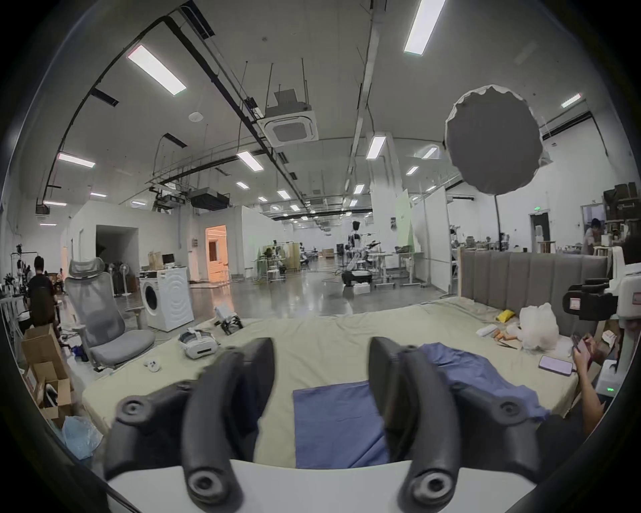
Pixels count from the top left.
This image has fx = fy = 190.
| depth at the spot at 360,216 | 24.9 ft |
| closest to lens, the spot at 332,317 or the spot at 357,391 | the spot at 357,391 |
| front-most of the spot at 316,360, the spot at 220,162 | the spot at 316,360 |
